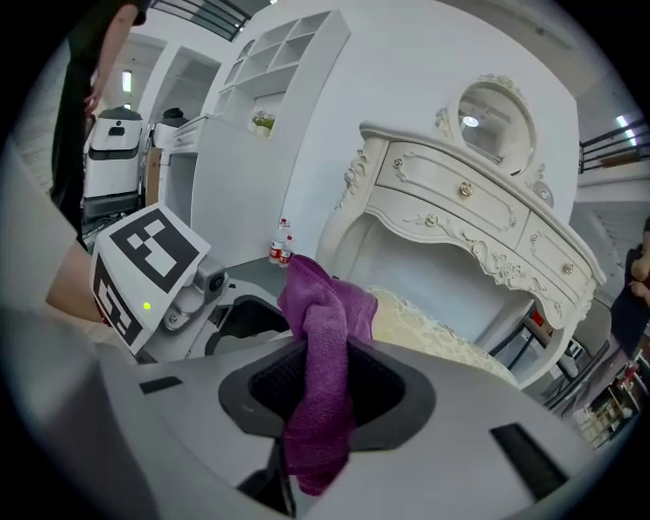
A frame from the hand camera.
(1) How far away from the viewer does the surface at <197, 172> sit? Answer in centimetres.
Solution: Estimated at 46.2 cm.
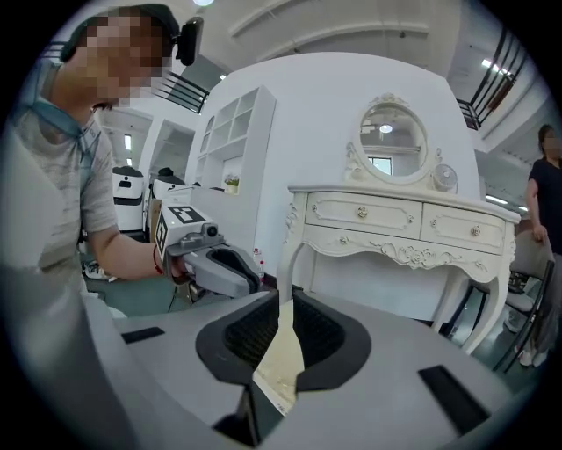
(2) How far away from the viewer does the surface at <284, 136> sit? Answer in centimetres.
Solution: Estimated at 105.4 cm.
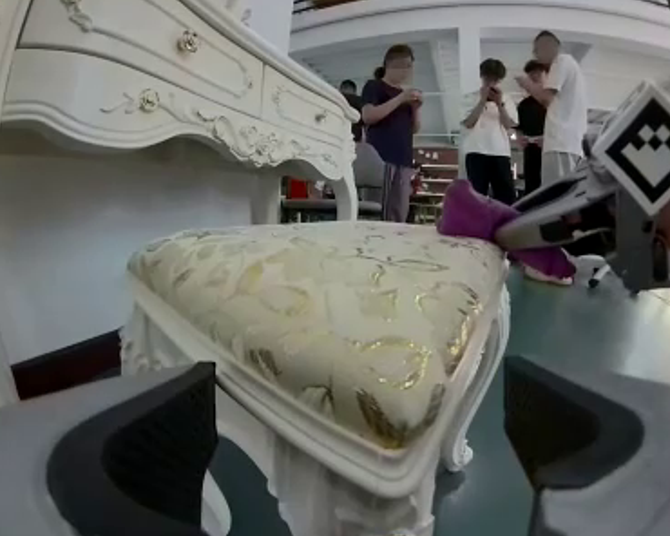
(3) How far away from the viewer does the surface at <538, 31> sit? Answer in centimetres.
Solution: Estimated at 167.7 cm.
